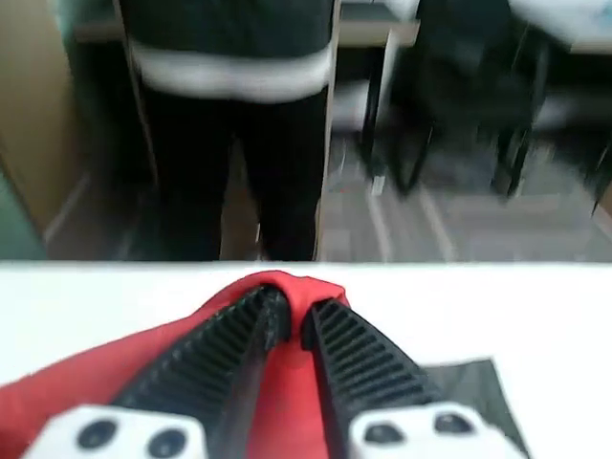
Pixel (145, 206) lies at roughly 1.79 meters from the camera.
In camera coordinates, pixel (599, 271) has a depth of 0.56 meters.
Pixel (285, 262) lies at roughly 1.11 meters from the camera.
